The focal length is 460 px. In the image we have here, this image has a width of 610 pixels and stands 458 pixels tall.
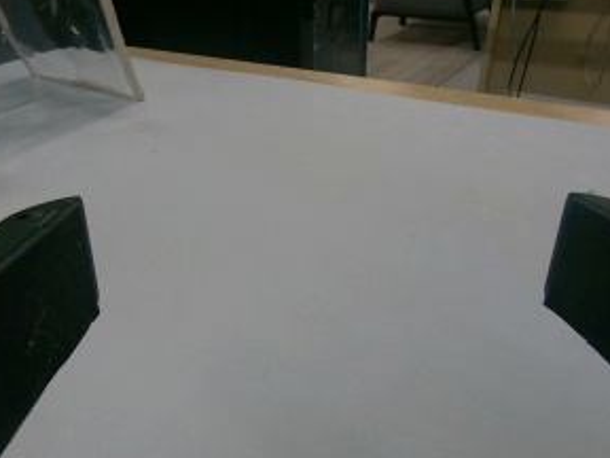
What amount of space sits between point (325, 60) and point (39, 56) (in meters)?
1.41

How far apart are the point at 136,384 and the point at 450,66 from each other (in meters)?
2.80

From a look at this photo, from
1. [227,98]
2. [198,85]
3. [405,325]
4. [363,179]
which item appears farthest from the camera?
[198,85]

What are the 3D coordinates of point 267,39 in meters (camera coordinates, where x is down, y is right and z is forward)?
(-0.611, -0.121, 1.465)

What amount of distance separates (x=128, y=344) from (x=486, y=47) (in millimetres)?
1449

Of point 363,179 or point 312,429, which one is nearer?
point 312,429

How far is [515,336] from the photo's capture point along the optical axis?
8.08 inches

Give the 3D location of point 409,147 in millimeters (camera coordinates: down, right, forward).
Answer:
(-64, 81, 361)

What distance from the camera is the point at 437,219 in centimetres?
27.9

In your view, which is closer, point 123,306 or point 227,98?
point 123,306

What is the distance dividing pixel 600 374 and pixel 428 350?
6.6cm

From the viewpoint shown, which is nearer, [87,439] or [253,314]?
[87,439]

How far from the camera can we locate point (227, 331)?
211mm

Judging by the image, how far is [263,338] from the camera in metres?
0.21

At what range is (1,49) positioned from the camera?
0.54 metres

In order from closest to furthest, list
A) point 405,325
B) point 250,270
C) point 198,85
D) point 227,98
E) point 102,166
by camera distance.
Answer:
1. point 405,325
2. point 250,270
3. point 102,166
4. point 227,98
5. point 198,85

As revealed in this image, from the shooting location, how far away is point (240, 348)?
202mm

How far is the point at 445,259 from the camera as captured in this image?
249 mm

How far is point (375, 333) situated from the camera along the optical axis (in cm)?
20.8

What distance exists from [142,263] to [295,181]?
12.2 cm

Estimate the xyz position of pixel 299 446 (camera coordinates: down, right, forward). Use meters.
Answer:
(0.078, -0.002, 0.165)

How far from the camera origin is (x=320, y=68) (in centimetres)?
180.2

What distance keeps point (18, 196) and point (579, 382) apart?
0.35 m
